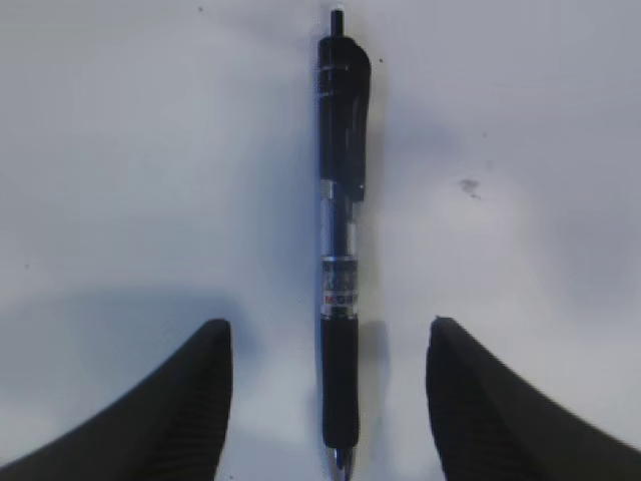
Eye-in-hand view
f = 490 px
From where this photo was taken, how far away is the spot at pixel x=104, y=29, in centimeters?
15.3 centimeters
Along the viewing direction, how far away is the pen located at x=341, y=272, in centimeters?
14.2 centimeters
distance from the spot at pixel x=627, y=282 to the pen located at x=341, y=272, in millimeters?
86 millimeters
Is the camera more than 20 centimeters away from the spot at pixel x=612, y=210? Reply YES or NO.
NO
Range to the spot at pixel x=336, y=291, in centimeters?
14.2 centimeters
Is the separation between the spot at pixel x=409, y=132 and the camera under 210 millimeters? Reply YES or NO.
YES
